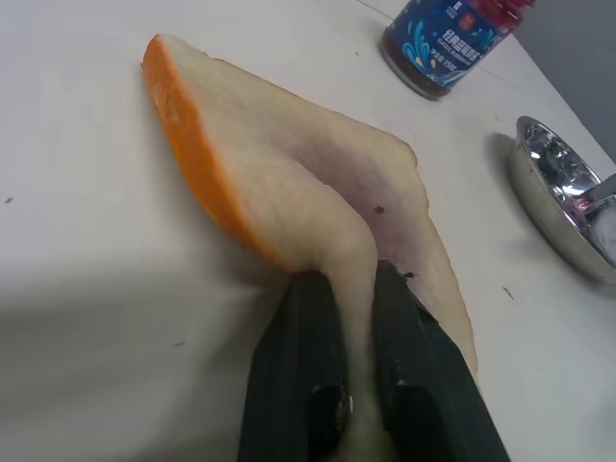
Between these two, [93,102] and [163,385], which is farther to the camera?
[93,102]

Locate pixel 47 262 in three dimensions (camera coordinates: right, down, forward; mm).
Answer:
(-49, 5, 72)

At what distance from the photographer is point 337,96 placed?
0.176 meters

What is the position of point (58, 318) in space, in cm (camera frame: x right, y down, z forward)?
(-4.4, 1.5, 6.8)

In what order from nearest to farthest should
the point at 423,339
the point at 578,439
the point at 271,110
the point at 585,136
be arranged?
the point at 423,339
the point at 271,110
the point at 578,439
the point at 585,136

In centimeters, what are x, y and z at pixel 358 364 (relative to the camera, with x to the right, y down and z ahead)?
(1.0, 2.4, 7.0)

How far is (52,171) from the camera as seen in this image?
0.270 ft

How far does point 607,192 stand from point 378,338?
317mm

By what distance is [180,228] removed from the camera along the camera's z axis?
9.0 centimetres

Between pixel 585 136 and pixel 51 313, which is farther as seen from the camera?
pixel 585 136

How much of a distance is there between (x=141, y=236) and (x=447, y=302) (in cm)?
9.3

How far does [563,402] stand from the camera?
0.489 feet

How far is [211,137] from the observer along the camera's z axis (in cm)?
8.8

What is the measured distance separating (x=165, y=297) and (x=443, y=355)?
5.6 cm

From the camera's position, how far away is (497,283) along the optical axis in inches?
6.68

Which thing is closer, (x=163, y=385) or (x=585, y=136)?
(x=163, y=385)

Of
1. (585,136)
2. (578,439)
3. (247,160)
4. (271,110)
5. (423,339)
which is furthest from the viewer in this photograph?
(585,136)

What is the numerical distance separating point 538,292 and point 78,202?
202 millimetres

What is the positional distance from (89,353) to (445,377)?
0.062 meters

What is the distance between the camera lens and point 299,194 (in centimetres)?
8.6

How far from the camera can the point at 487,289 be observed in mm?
162

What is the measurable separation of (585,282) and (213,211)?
9.75 inches

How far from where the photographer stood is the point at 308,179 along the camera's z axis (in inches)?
3.63
